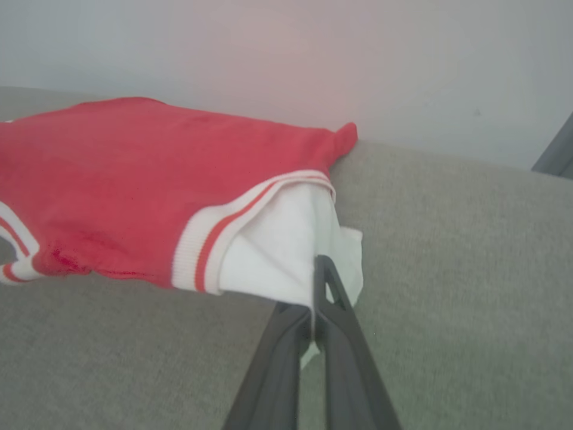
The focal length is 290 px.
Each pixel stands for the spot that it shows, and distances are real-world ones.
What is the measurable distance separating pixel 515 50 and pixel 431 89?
0.312ft

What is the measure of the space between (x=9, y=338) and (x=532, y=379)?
0.351m

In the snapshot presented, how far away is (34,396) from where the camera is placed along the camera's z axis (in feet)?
0.627

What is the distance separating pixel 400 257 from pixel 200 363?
15.5cm

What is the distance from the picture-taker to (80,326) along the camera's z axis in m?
0.212

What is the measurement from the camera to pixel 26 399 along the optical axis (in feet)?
0.625

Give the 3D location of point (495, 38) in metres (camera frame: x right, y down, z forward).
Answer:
(0.227, -0.193, 0.300)

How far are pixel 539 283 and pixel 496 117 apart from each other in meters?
0.262

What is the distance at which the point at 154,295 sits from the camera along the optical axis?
8.59 inches

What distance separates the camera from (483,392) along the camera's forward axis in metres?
0.165

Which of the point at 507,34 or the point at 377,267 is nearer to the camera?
the point at 377,267

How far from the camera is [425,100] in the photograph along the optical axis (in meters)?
0.377

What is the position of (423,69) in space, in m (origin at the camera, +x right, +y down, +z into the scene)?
(0.167, -0.178, 0.348)

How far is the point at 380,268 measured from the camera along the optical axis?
212mm

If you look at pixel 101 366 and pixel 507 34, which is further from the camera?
pixel 507 34

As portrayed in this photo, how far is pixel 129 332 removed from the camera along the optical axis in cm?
20.6

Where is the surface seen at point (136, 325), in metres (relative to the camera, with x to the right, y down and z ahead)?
(-0.103, 0.076, 0.208)

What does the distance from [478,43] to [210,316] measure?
386 mm

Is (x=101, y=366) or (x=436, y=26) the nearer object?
(x=101, y=366)

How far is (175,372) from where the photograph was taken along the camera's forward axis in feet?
0.615

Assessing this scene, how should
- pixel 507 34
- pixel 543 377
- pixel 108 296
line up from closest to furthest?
1. pixel 543 377
2. pixel 108 296
3. pixel 507 34

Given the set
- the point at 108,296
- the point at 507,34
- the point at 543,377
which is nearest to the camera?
the point at 543,377

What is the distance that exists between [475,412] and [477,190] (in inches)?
6.82
